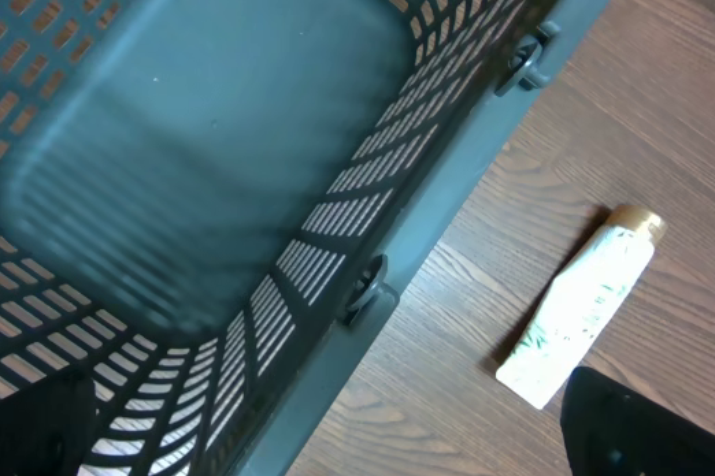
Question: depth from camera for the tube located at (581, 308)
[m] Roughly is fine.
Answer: 0.43 m

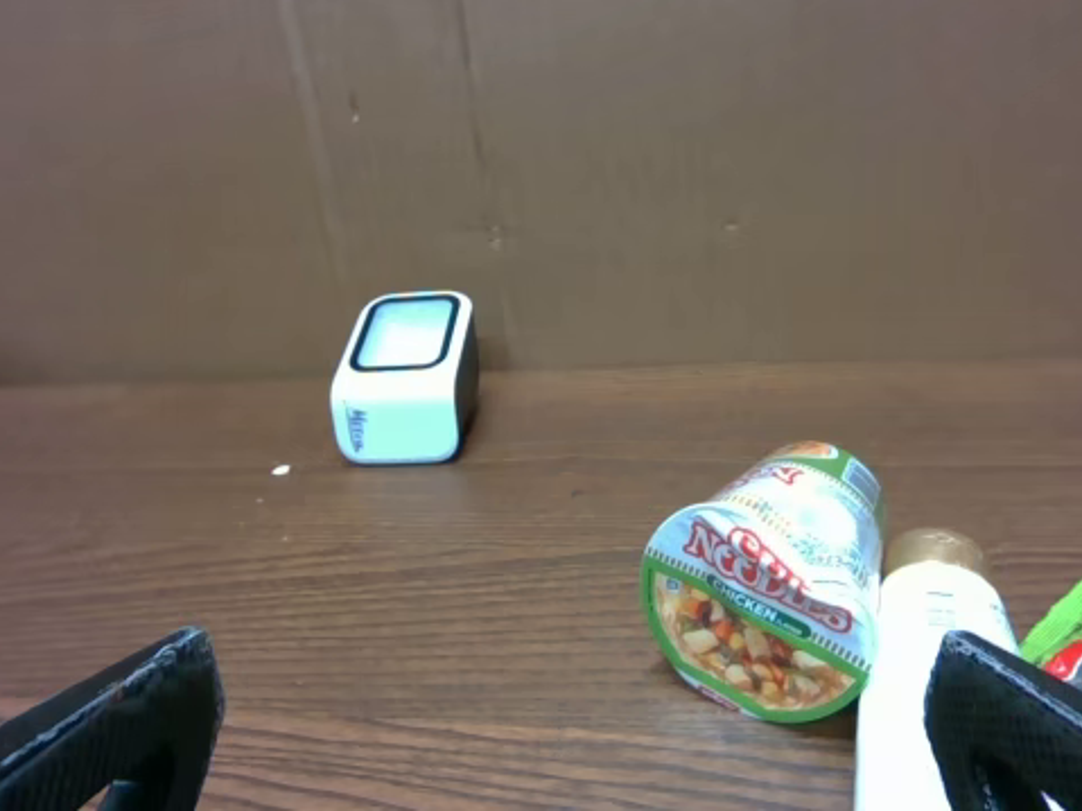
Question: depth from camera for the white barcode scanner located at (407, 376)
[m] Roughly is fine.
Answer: 0.50 m

